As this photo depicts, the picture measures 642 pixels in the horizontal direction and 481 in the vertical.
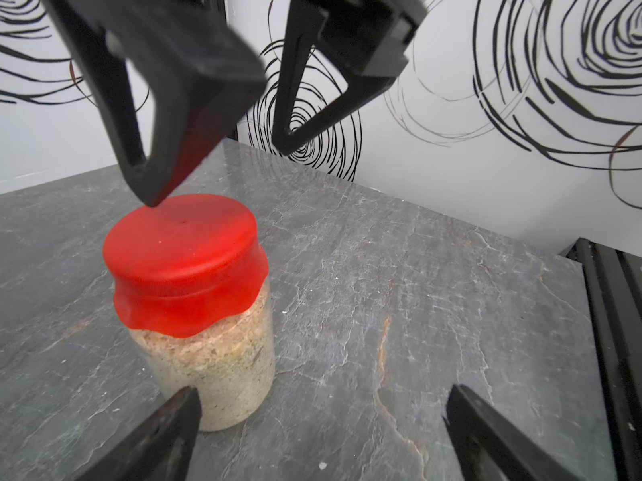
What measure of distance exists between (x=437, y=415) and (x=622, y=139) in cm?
38.8

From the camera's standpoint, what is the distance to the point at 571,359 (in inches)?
9.22

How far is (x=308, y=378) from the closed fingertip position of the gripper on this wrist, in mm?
121

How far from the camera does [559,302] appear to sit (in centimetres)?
28.7

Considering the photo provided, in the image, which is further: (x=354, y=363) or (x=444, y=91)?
(x=444, y=91)

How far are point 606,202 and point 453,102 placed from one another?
23.7 centimetres

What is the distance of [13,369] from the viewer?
0.199 metres

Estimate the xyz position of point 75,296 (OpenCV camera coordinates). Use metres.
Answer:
(-0.232, 0.050, 0.255)

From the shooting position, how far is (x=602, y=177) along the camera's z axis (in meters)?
0.347

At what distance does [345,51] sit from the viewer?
10.2 centimetres

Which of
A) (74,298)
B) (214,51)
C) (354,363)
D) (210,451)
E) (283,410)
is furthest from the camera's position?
(74,298)

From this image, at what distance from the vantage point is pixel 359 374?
0.693 feet

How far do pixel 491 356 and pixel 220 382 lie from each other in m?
0.222

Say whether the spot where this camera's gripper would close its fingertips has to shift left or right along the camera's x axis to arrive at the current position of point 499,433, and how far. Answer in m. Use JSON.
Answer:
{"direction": "right", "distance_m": 0.045}

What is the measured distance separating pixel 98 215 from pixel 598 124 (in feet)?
2.127

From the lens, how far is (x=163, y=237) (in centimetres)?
11.8

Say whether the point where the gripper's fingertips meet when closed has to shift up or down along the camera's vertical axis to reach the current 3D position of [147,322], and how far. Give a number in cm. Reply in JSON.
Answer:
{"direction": "up", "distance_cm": 1.9}

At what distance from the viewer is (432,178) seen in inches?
18.25

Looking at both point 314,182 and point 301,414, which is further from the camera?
point 314,182

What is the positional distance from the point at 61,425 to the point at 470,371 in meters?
0.295

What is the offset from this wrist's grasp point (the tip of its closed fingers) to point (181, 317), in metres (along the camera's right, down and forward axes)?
(-0.059, -0.021, 0.018)

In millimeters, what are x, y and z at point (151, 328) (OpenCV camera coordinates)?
(-72, 35, 114)

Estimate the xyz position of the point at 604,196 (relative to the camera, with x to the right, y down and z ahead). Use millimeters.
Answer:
(374, -55, 352)

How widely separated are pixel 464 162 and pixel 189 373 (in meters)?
0.451

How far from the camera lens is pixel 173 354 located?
128 millimetres

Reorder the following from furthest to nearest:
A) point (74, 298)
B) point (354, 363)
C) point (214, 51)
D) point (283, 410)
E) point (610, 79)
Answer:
point (610, 79) → point (74, 298) → point (354, 363) → point (283, 410) → point (214, 51)

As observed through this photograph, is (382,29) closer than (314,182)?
Yes
